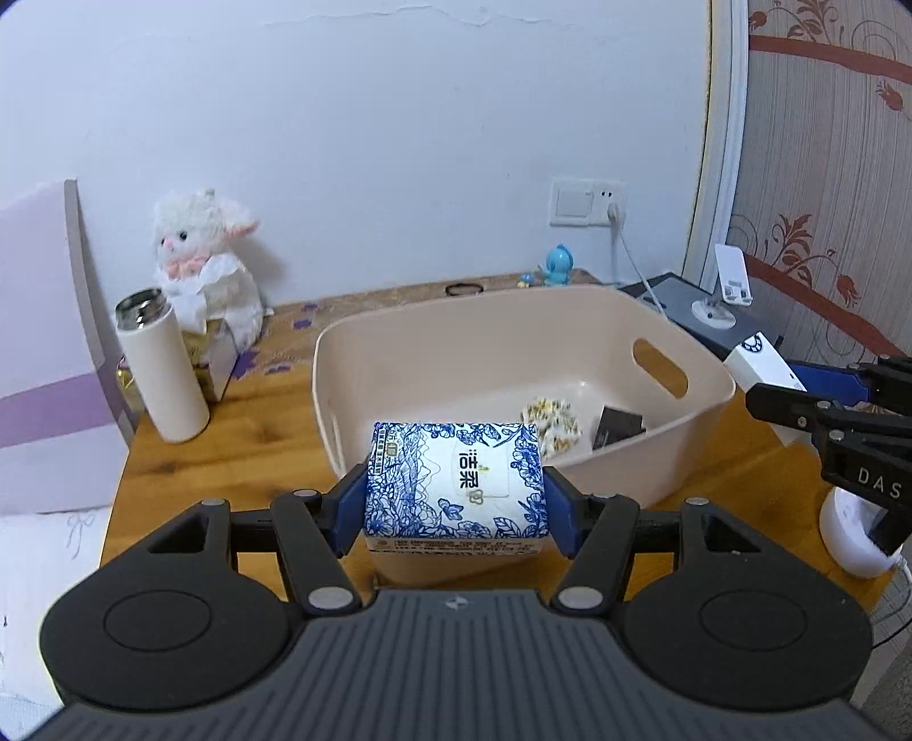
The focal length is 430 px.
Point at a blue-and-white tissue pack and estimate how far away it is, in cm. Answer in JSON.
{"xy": [456, 485], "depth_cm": 13.4}
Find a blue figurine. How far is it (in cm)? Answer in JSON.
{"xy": [558, 265], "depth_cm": 67.0}
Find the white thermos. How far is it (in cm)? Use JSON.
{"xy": [162, 379], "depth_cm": 33.2}
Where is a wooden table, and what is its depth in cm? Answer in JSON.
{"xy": [228, 422], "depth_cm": 40.2}
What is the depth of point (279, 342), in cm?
53.9
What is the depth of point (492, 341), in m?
0.401
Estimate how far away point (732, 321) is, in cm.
68.7
